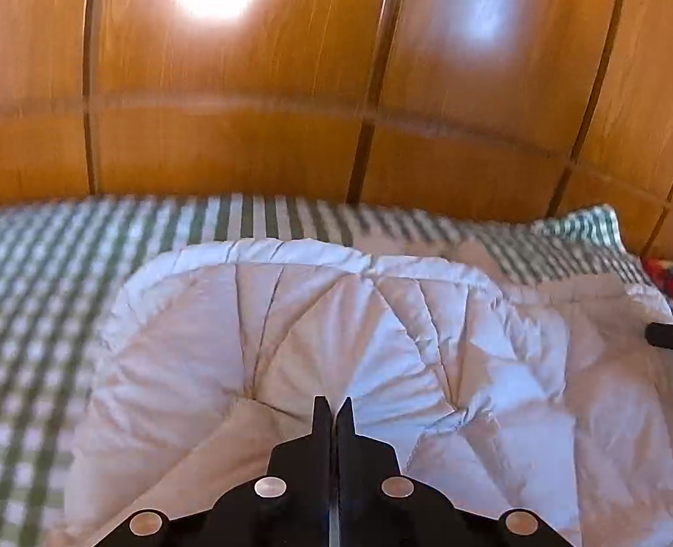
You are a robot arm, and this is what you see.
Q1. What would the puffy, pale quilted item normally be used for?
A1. It looks like a padded garment, which would normally be worn to keep warm.

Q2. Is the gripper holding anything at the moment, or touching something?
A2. Holding nothing that I can see; can't tell if it's touching the pale fabric

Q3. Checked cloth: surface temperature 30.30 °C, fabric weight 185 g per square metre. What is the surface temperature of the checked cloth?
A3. The checked cloth's surface temperature is 30.30 °C.

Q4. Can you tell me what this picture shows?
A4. A black two-fingered gripper points at a pale, puffy quilted item lying on a green and white checked cloth, with shiny wood panelling behind.

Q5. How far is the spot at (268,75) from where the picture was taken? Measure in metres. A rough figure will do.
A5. 0.44 metres

